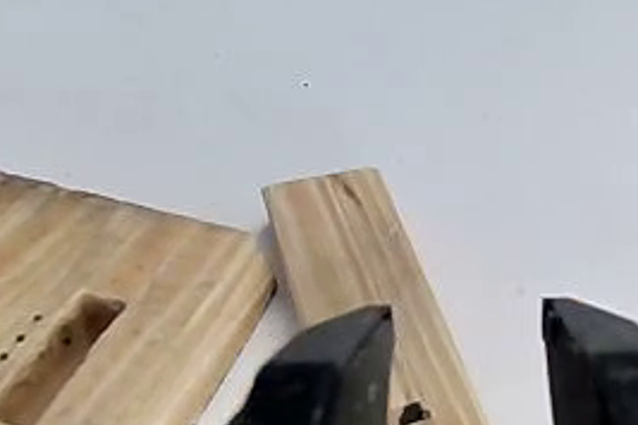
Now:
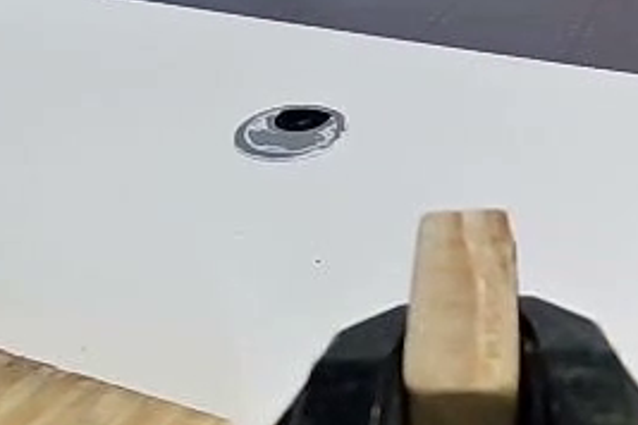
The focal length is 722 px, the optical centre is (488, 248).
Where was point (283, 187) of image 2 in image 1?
[254, 6]
